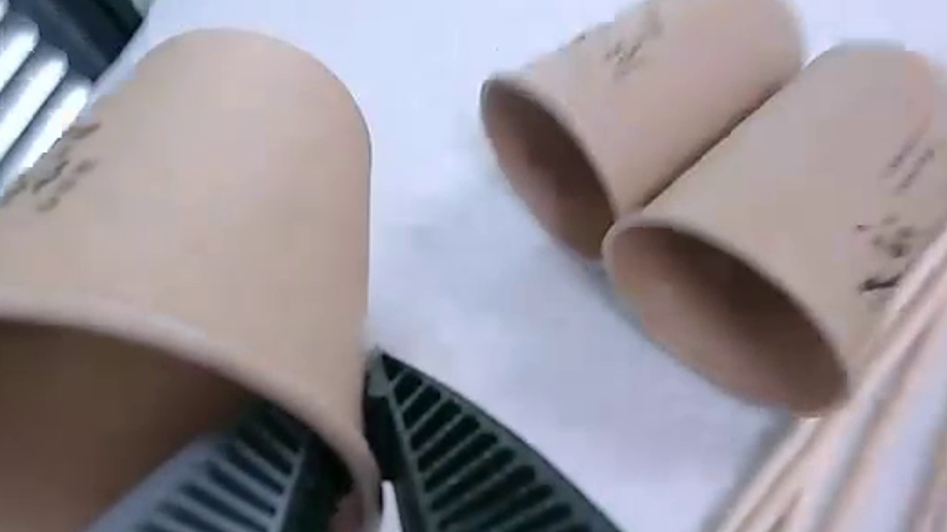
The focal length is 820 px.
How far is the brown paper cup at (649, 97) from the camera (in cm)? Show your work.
Actual size ≈ 4.3 cm
Edge pixels: (589, 31), (700, 153)
Size in pixels = √((700 - 589)² + (153 - 31)²) = 165 px
Depth = focal length · actual size / size in pixels = 820 · 4.3 / 165 = 21.4 cm
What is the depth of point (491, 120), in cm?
24.4
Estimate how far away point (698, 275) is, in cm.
22.8
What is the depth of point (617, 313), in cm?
25.2
